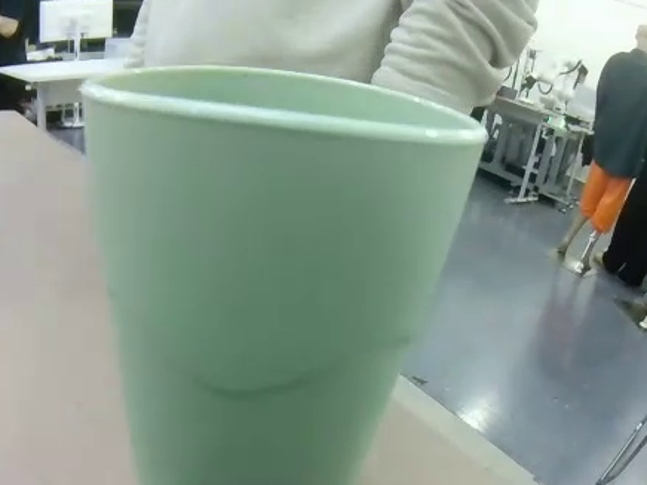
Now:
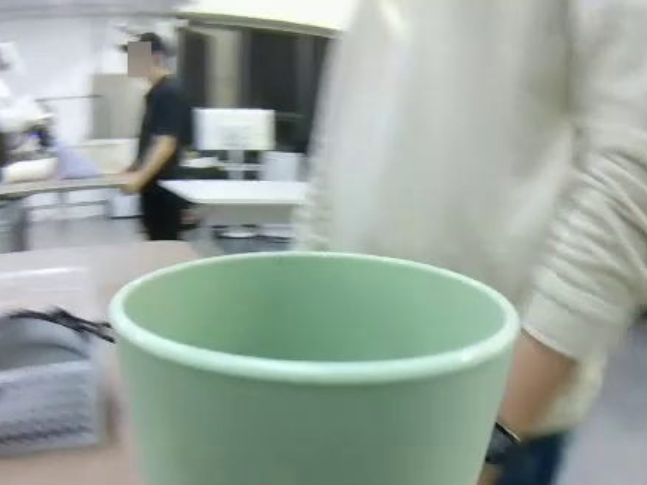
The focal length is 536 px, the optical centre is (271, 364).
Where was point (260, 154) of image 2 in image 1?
[98, 43]
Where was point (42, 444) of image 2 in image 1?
out of view
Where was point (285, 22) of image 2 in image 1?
out of view
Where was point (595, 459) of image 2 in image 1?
[455, 320]
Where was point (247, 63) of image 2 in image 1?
out of view
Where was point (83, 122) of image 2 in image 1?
out of view
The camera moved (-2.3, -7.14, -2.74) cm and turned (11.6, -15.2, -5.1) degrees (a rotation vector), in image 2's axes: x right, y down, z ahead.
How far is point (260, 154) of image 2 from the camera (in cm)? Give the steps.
In image 1: (98, 43)
Lens distortion: too large to triangulate
Estimated depth ≈ 499.1 cm
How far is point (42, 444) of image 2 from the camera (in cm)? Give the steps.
In image 1: out of view, so can't triangulate
Estimated depth ≈ 40.6 cm
